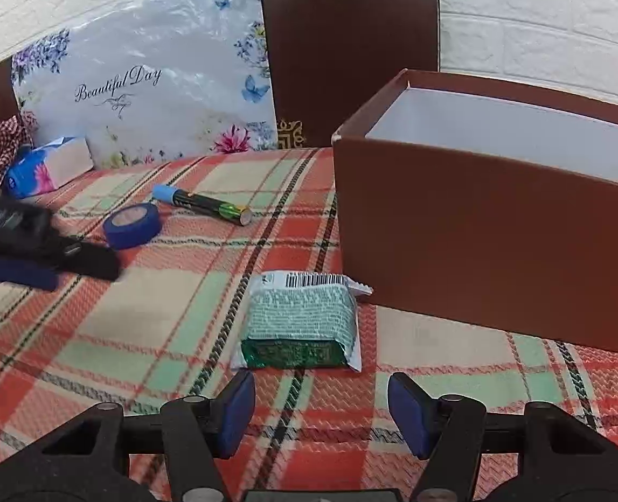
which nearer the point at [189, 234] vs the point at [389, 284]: the point at [389, 284]
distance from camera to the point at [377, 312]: 24.1 cm
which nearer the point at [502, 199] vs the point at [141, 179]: the point at [502, 199]
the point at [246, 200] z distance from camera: 39.5 cm
